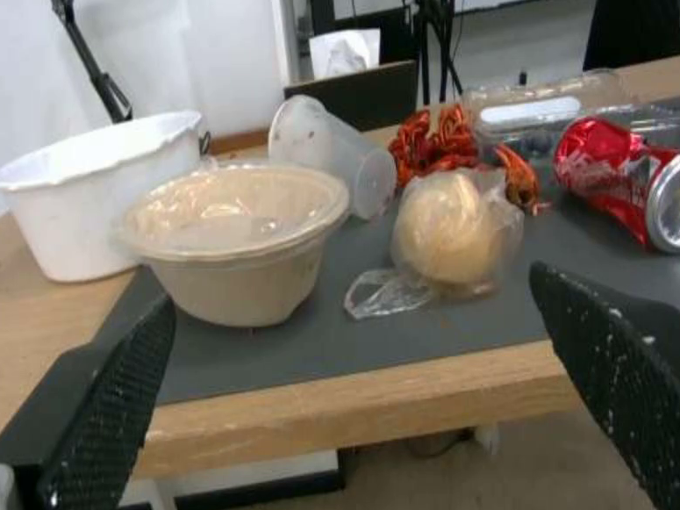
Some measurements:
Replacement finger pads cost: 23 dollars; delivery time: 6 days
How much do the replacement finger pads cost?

23 dollars

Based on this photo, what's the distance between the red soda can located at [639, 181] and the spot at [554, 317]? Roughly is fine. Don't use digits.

twenty-eight centimetres

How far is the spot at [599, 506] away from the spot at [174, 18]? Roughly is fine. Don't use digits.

one hundred thirty-two centimetres

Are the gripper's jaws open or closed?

Open

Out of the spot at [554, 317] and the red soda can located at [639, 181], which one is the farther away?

the red soda can located at [639, 181]

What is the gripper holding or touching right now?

The gripper isn't holding anything.

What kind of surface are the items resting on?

A wooden table with a dark gray mat

